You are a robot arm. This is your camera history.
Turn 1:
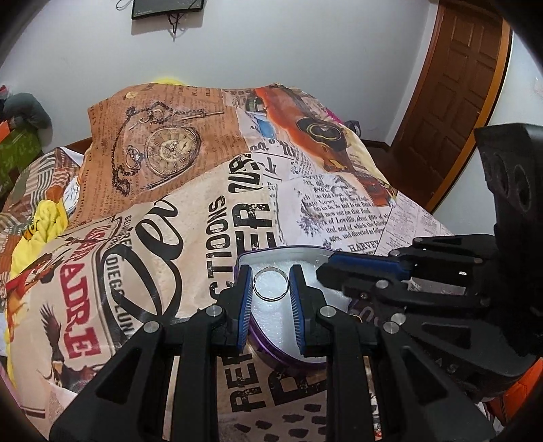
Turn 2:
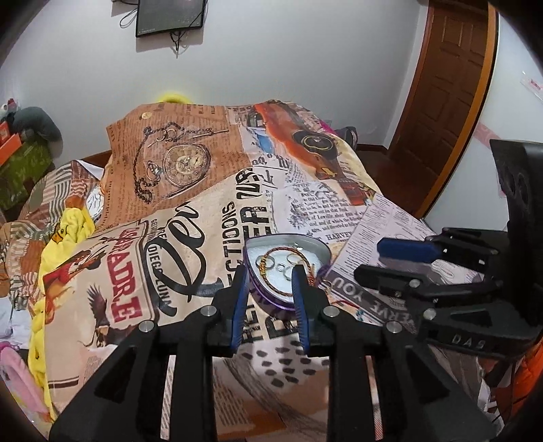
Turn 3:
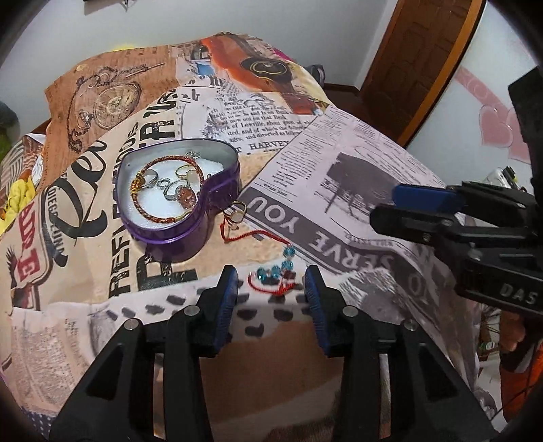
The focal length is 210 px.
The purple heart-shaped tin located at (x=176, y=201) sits 129 mm from the camera.
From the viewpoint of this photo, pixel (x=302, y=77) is 525 mm away.
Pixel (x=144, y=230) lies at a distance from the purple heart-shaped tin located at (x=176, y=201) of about 33 mm.
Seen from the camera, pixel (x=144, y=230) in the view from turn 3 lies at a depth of 102 mm.
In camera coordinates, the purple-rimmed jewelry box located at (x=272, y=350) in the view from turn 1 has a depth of 104 mm.
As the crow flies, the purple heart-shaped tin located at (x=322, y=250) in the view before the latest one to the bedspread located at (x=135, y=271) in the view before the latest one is 231 mm.
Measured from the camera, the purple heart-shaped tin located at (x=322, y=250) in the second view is 241 mm away.
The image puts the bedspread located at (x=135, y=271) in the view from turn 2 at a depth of 212 mm.
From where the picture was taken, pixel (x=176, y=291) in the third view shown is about 112 mm away.
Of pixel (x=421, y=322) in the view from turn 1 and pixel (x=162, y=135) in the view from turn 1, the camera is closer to pixel (x=421, y=322) in the view from turn 1.
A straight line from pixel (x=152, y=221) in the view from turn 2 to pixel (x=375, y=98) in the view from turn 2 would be 2033 mm long.
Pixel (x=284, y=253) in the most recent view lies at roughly 143 mm from the camera.
